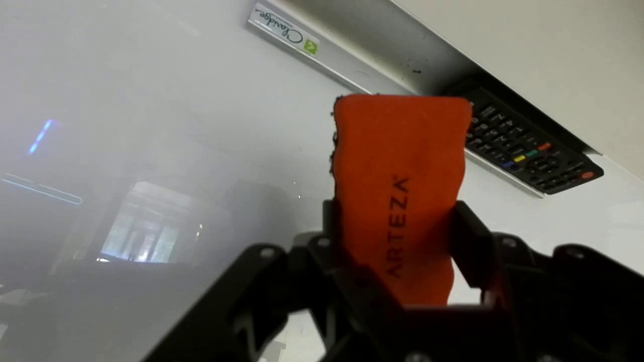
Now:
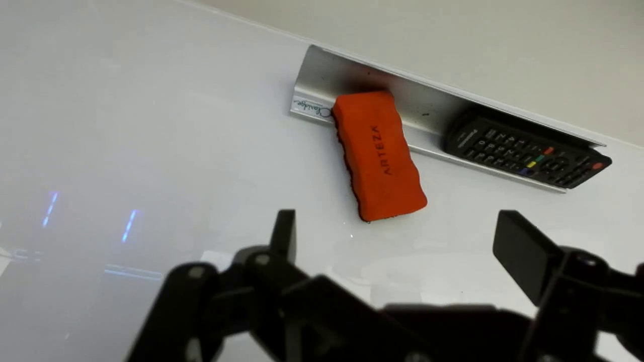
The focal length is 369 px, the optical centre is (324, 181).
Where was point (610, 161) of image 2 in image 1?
[601, 172]
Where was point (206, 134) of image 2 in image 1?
[119, 22]
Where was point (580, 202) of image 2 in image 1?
[553, 211]
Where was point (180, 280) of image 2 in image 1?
on the gripper
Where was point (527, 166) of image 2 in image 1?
[514, 159]
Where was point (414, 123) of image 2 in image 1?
[400, 80]
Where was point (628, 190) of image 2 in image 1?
[600, 207]
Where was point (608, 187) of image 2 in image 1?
[582, 200]
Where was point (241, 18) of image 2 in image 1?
out of view
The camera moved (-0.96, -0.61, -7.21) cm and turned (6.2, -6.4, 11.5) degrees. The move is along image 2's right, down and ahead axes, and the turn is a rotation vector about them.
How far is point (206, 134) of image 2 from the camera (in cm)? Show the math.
Same point in image 1: (119, 22)
Lens distortion: small
Corrected for the turn = (119, 22) rotated by (-6.2, 6.4, -11.5) degrees = (155, 110)
Disparity in x = 155 − 206 = -51 px
Pixels from centre = 155 − 324 = -169 px
Depth = (focal length × move right − pixels from centre × move ahead) / disparity = (369 × (-0.96) − (-169) × (-7.21)) / (-51) = (-354.24 − 1218.49) / (-51) = -1572.73 / (-51) = 30.8 cm
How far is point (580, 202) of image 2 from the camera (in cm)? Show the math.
Same point in image 1: (553, 211)
Lens distortion: small
Corrected for the turn = (553, 211) rotated by (-6.2, 6.4, -11.5) degrees = (622, 200)
Disparity in x = 622 − 580 = 42 px
Pixels from centre = 622 − 324 = 298 px
Depth = (focal length × move right − pixels from centre × move ahead) / disparity = (369 × (-0.96) − 298 × (-7.21)) / 42 = (-354.24 − (-2148.58)) / 42 = 1794.34 / 42 = 42.7 cm
